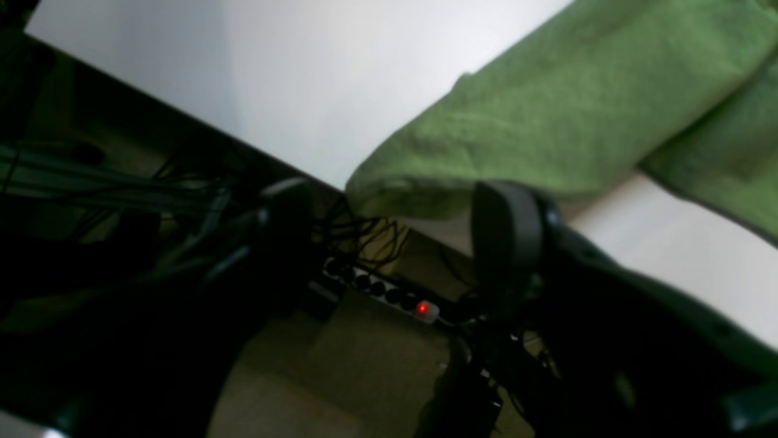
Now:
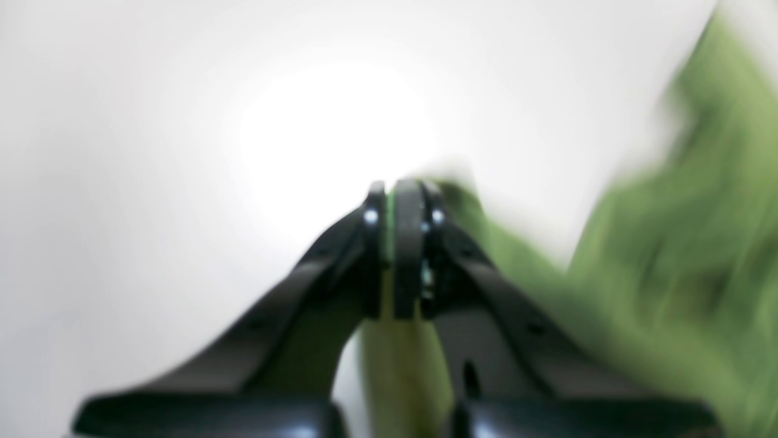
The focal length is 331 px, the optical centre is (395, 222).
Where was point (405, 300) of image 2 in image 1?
moved
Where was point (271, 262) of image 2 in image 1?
out of view
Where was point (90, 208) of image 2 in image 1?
out of view
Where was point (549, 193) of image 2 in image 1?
out of view
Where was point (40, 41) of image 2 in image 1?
out of view
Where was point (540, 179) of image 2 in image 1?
out of view
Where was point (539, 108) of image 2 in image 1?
out of view
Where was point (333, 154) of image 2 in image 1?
out of view
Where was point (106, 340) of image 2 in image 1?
out of view
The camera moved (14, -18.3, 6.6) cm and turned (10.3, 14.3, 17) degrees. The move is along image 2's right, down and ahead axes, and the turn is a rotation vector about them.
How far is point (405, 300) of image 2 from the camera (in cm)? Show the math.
Same point in image 1: it moved, so can't triangulate
Depth: about 10.1 cm
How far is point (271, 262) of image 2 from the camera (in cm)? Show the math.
Same point in image 1: out of view, so can't triangulate
Depth: about 17.2 cm
